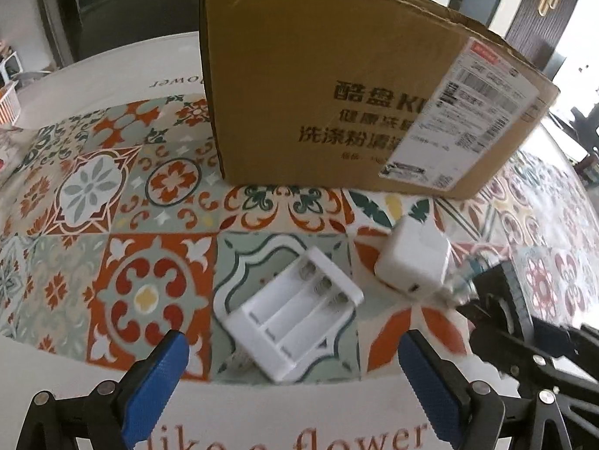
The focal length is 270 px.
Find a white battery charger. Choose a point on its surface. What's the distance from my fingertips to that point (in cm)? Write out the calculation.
Where the fingertips would meet: pixel (292, 328), depth ≈ 13.1 cm
White battery charger: pixel (291, 315), depth ≈ 15.7 cm
Ahead = object depth - fingertip depth = 15.7 - 13.1 = 2.6 cm
Right of the fingertips ≈ -0.1 cm
Down from the fingertips ≈ -0.1 cm
Total distance = sqrt(ahead^2 + right^2 + down^2) = sqrt(2.6^2 + (-0.1)^2 + (-0.1)^2) = 2.6 cm
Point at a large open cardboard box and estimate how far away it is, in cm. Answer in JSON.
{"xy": [357, 106], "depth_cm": 13.2}
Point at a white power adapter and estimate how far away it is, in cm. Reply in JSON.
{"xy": [413, 262], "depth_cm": 15.5}
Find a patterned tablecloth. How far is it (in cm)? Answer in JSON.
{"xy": [78, 205], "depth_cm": 18.3}
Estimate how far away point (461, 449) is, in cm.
4.3
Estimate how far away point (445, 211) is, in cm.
21.5
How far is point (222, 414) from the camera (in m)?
0.135
